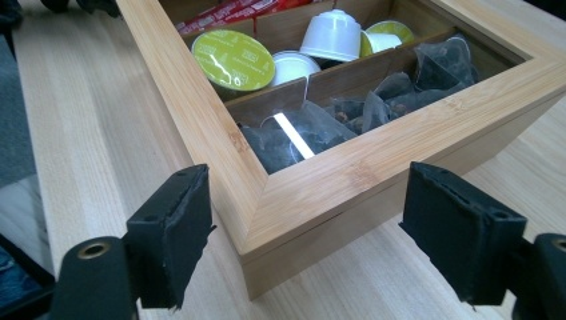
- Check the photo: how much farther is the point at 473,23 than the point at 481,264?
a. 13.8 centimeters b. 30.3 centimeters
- a
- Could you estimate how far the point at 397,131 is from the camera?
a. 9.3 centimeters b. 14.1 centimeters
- b
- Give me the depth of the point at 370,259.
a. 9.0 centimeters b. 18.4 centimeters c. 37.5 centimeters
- b
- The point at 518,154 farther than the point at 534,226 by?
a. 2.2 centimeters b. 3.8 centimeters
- b
